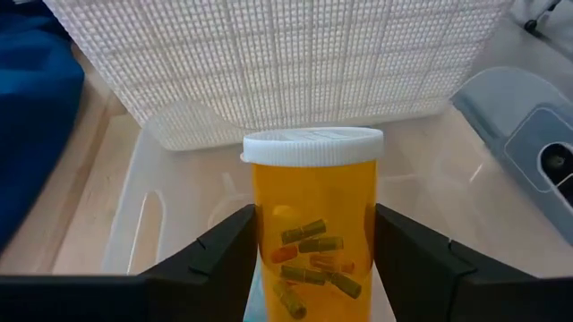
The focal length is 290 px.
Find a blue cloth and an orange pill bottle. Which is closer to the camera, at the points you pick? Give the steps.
Blue cloth: at (27, 112), depth ≈ 21.5 cm
Orange pill bottle: at (313, 162), depth ≈ 8.2 cm
Comparison: 8.2 < 21.5
Closer to the camera: orange pill bottle
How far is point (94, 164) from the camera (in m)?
0.236
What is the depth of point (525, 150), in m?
0.194
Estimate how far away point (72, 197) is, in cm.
21.6
